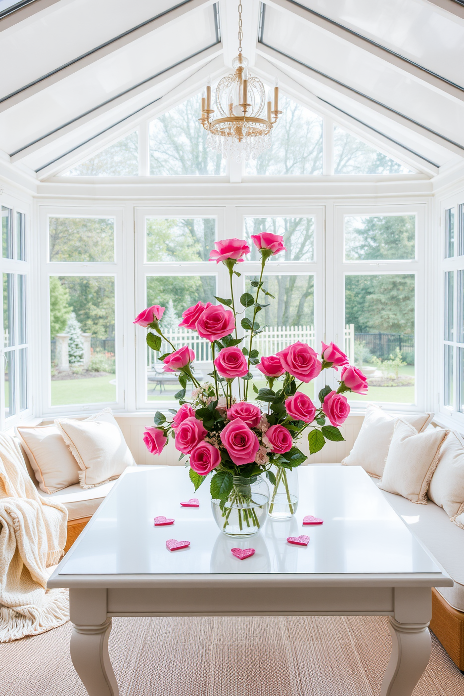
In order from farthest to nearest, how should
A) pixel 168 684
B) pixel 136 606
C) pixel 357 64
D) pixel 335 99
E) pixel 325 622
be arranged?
pixel 335 99 > pixel 357 64 > pixel 325 622 > pixel 168 684 > pixel 136 606

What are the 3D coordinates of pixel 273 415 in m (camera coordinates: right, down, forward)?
(0.13, 0.21, 1.65)

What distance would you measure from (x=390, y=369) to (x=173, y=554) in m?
3.03

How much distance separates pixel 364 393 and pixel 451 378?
2466mm

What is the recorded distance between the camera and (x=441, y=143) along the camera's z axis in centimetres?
345

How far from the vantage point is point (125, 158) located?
4246mm

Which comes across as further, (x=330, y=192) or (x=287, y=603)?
(x=330, y=192)

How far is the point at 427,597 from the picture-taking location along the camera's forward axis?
1562 millimetres

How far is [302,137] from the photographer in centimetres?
426

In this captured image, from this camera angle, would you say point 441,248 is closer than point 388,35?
No

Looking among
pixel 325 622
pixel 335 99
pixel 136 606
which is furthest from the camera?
pixel 335 99

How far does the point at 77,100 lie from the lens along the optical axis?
11.0ft

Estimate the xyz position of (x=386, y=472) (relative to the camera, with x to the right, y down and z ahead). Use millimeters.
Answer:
(972, 786, 3424)

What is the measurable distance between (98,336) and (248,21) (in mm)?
2415

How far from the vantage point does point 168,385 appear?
14.6 ft

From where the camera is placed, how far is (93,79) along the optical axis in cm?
322

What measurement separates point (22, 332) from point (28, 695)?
8.12ft

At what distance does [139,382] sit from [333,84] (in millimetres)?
2563

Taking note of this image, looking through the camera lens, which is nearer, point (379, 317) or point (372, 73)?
point (372, 73)

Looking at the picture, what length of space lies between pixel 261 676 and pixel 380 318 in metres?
2.82

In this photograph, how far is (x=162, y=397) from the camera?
443cm

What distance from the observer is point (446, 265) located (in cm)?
393

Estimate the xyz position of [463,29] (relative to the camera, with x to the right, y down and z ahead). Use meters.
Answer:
(1.03, -1.42, 2.46)
